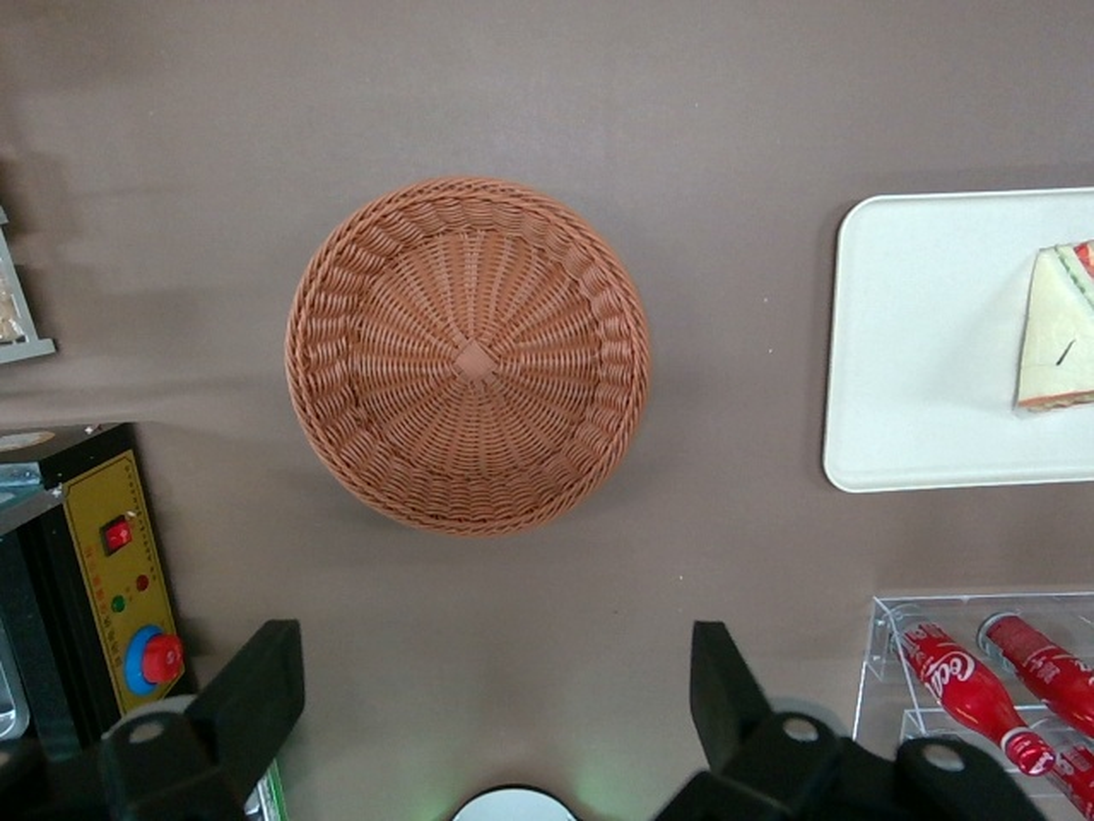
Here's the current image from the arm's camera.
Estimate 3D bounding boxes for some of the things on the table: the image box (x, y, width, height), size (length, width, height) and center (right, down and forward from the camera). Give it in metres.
round wicker basket: [285, 178, 365, 357]; [0.282, 0.280, 0.057]; [-0.063, -0.042, 0.561] m

